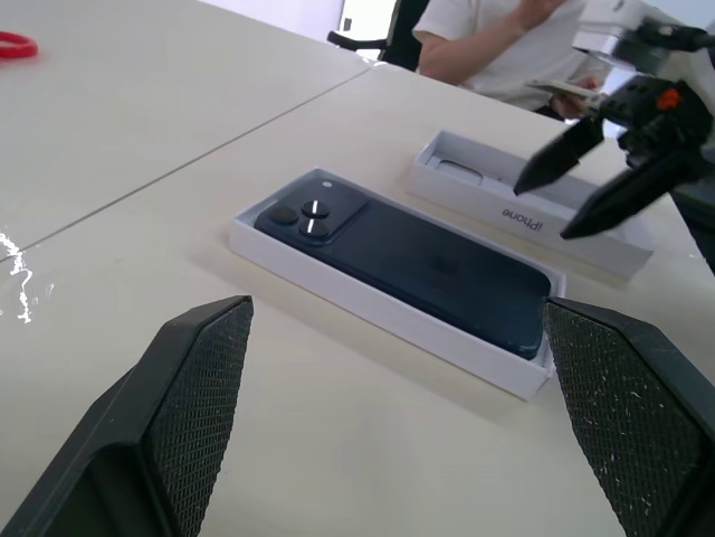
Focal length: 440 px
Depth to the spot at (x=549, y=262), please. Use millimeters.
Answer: 322 mm
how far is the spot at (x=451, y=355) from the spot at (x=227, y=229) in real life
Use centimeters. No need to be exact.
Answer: 15 cm
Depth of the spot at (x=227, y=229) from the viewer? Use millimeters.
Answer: 262 mm
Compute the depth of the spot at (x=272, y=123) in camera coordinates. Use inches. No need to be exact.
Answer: 15 in
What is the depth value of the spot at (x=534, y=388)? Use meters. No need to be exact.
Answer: 0.20 m
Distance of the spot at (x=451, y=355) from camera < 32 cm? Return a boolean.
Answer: true
